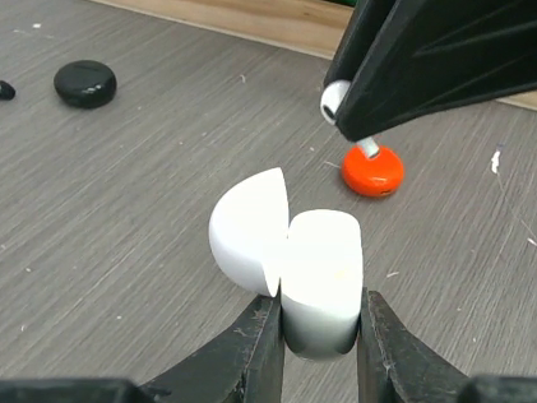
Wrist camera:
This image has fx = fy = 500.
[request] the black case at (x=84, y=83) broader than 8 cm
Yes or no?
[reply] no
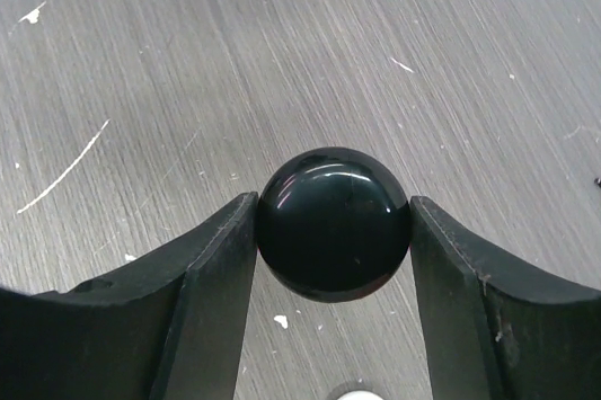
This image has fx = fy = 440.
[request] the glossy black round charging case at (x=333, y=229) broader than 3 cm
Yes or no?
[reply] yes
